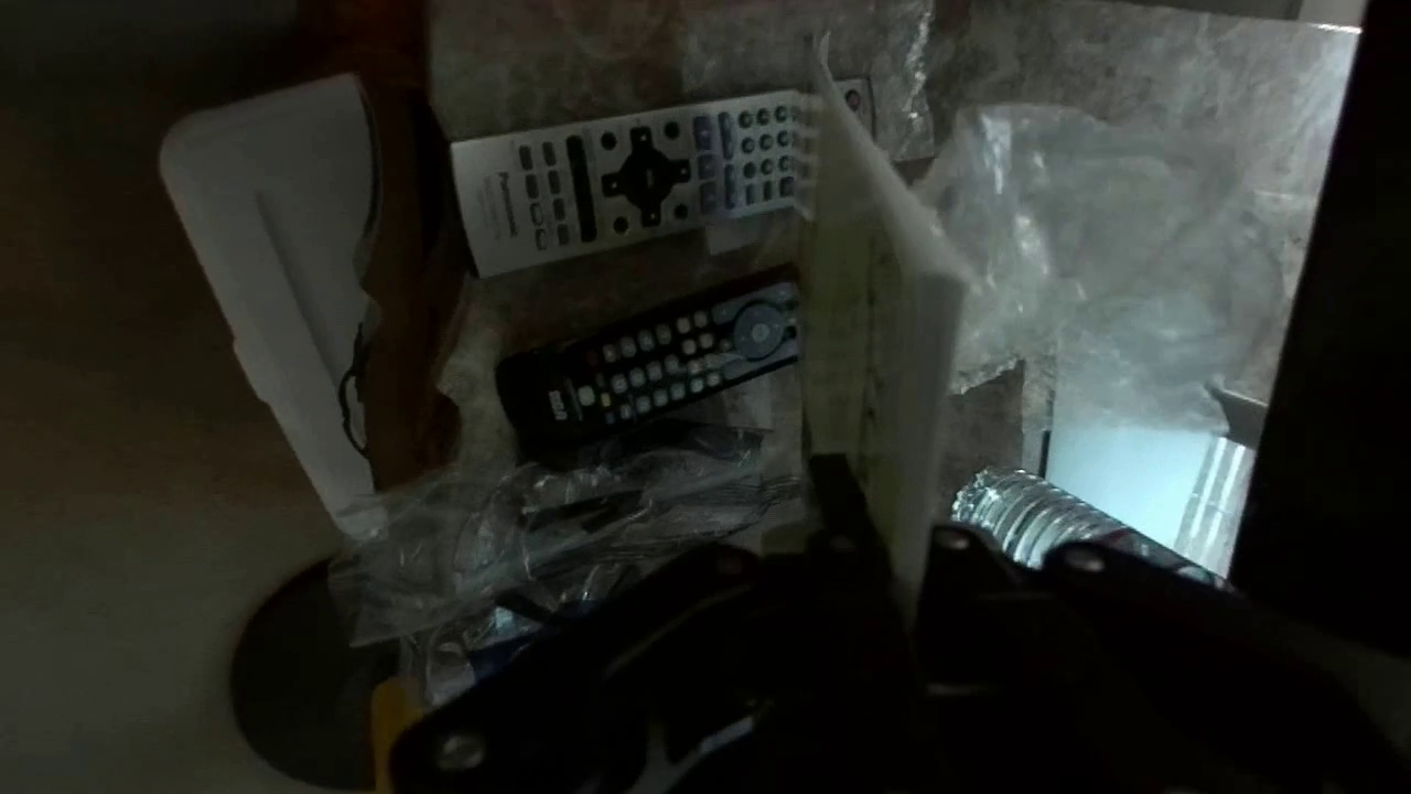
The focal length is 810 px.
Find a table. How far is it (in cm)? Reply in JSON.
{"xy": [540, 65], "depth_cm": 30.7}
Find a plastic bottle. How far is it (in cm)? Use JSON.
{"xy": [1057, 517], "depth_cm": 47.1}
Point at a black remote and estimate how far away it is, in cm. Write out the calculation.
Pixel: (661, 352)
Edge pixels: (639, 315), (671, 411)
Size in the image = √((671 − 639)² + (411 − 315)²) = 101 px
Real size ≈ 4.6 cm
Distance = focal length × real size ÷ size in the image = 810 × 4.6 ÷ 101 = 36.9 cm
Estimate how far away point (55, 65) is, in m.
0.652
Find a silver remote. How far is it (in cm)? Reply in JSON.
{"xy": [639, 186], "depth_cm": 32.0}
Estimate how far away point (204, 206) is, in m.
0.621
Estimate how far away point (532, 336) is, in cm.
34.5
